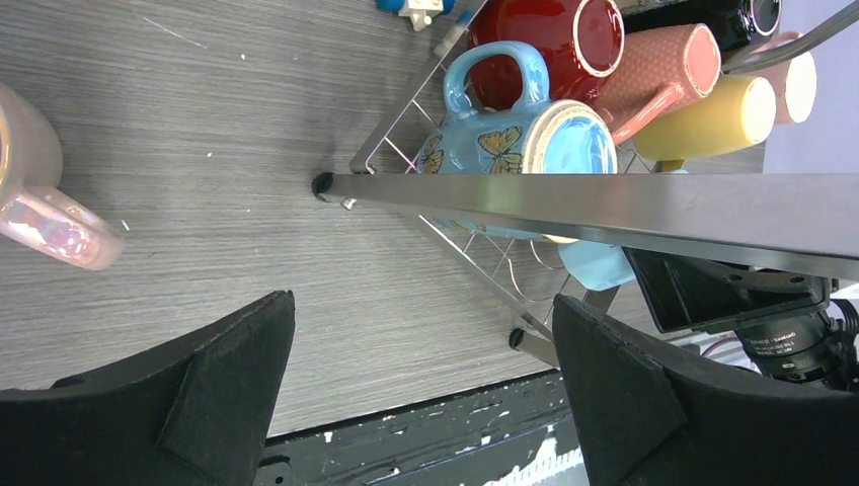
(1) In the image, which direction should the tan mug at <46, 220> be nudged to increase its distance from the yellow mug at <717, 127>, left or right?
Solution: left
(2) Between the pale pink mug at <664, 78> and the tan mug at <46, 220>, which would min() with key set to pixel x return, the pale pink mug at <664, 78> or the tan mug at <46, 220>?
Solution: the tan mug
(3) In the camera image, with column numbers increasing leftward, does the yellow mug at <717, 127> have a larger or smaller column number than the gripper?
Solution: smaller
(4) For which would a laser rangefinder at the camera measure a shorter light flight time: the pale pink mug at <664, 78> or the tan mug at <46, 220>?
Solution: the tan mug
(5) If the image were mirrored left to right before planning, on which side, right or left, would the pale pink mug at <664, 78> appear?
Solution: left
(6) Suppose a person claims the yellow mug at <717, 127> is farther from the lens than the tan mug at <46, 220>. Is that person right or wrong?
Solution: right
